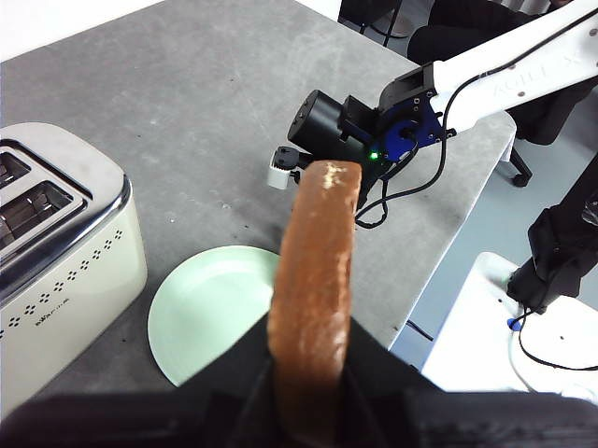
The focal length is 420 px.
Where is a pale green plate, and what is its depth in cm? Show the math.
Pixel: (217, 293)
Edges: (153, 355), (262, 249)
Size in pixels = √((262 - 153)² + (355 - 249)²) = 152 px
True size ≈ 18.5 cm
Depth = focal length · true size / size in pixels = 420 · 18.5 / 152 = 51.1 cm
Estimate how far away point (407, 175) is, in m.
0.734
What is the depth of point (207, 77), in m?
0.797
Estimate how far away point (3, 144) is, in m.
0.390
